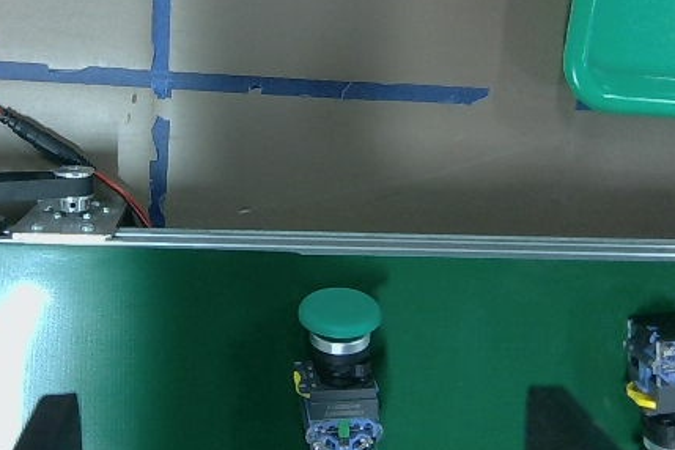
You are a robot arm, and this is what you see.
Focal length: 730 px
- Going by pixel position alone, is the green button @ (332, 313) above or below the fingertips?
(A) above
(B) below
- A
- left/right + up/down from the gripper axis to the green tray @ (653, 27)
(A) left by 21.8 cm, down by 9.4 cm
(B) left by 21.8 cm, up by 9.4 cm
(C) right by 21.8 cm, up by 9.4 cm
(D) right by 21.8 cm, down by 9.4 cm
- C
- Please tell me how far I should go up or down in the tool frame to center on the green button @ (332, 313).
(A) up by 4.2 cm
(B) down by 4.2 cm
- B
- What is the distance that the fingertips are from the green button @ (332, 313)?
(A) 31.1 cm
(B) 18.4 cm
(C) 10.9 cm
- B
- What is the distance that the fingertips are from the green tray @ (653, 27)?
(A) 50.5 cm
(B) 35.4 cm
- B
